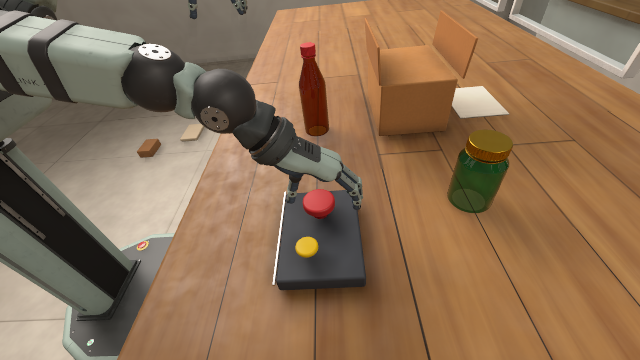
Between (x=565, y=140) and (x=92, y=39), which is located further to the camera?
(x=565, y=140)

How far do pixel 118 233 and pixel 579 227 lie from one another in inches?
76.29

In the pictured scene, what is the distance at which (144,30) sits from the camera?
3309mm

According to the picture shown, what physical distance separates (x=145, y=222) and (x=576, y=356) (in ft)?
6.071

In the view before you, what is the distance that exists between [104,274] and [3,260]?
0.899ft

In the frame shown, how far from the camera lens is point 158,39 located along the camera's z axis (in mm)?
3376

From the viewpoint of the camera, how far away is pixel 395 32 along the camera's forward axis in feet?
4.138

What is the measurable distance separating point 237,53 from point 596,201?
3698 mm

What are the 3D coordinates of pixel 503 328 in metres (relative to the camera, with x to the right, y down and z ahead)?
(0.233, 0.189, 0.362)

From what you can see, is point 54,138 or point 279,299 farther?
point 54,138

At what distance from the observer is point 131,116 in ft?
8.712

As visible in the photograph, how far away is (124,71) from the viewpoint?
0.910ft

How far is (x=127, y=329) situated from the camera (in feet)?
3.121

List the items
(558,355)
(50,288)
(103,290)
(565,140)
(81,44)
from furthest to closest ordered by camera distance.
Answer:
(103,290) → (50,288) → (565,140) → (558,355) → (81,44)

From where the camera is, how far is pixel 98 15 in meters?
3.205

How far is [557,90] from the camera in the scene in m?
0.773

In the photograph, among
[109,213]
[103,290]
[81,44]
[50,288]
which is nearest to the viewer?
[81,44]

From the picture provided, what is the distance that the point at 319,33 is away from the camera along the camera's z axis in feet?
4.449

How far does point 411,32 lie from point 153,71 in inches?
48.74

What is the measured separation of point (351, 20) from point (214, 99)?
1.420 metres

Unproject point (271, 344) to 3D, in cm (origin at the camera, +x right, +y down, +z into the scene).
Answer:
(-6.4, 21.6, 37.3)

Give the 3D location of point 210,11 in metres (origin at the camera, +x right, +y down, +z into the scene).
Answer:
(-1.222, -1.880, 3.178)

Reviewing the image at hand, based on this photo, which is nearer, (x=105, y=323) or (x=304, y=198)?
(x=304, y=198)
